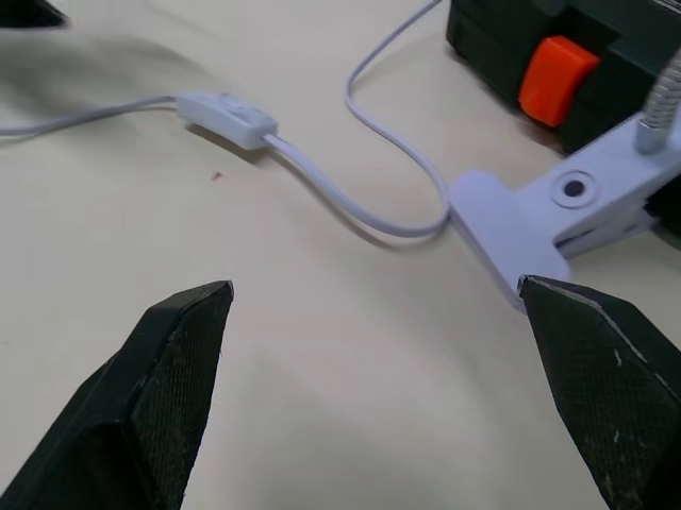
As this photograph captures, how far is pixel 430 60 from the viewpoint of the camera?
0.307m

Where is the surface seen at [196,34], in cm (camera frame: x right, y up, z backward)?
(-10.3, 16.4, -30.9)

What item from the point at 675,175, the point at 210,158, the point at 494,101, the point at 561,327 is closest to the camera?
the point at 561,327

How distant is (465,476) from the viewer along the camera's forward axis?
0.414ft

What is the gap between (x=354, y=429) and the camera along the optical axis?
0.134 meters

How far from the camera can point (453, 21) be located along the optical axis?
290mm

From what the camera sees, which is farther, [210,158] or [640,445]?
[210,158]

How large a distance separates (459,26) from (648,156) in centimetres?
17.1

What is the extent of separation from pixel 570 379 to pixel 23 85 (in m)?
0.321

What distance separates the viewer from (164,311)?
75mm

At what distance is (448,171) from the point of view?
0.234m

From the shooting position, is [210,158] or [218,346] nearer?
[218,346]

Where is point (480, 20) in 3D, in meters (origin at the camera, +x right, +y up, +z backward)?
(0.093, 0.150, -0.267)

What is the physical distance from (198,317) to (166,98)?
21.8cm

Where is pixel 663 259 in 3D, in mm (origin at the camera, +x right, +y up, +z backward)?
(160, -3, -202)

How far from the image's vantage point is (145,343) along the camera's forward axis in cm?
6.7

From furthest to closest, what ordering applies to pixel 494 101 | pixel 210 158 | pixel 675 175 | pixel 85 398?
1. pixel 494 101
2. pixel 210 158
3. pixel 675 175
4. pixel 85 398

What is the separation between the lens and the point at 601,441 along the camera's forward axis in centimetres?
7.0

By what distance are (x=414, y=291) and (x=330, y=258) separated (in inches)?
1.60

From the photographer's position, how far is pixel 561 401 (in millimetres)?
83

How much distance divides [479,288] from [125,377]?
0.160 m

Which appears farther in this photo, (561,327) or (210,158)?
(210,158)

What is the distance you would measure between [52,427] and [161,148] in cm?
20.0
